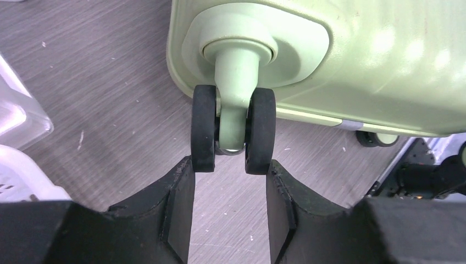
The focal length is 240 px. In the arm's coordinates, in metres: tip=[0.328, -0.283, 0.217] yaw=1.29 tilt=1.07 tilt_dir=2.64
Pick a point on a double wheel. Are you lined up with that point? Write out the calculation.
Double wheel: pixel (261, 119)
Spot straight below the gripper: (228, 161)
Error right in the image ≈ 0.006 m
Error up in the image ≈ 0.022 m
Image right, in the arm's axes = (cos(yaw), sin(yaw)) = (cos(1.29), sin(1.29)) = (0.277, 0.961)
Image up, in the arm's axes = (-sin(yaw), cos(yaw)) = (-0.961, 0.277)
Move = error right · image right + error up · image up = 0.006 · (0.277, 0.961) + 0.022 · (-0.961, 0.277) = (-0.019, 0.012) m
Goal = tip + move = (0.328, -0.283) + (-0.019, 0.012) = (0.309, -0.271) m
Length of the move = √((-0.019)² + 0.012²) = 0.022 m
Lined up (within 0.02 m)? 0.022 ≥ 0.02, so no
